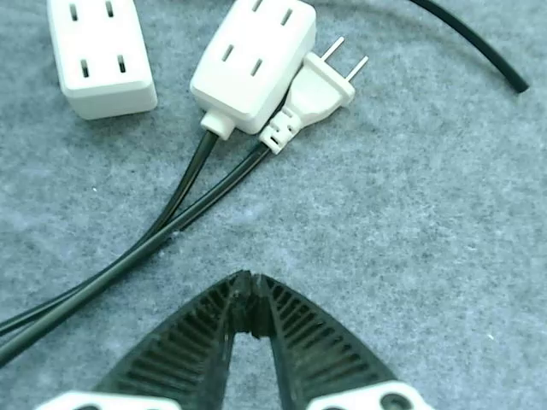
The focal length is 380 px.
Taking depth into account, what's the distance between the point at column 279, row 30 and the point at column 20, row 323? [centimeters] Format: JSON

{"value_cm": 14.6}

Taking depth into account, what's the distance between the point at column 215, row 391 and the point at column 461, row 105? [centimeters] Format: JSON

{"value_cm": 16.0}

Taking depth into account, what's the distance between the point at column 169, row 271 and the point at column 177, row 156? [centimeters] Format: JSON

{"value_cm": 4.7}

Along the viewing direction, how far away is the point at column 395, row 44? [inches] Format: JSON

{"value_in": 7.1}

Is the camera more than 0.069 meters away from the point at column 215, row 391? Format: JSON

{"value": true}

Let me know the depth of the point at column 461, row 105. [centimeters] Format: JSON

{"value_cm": 17.9}

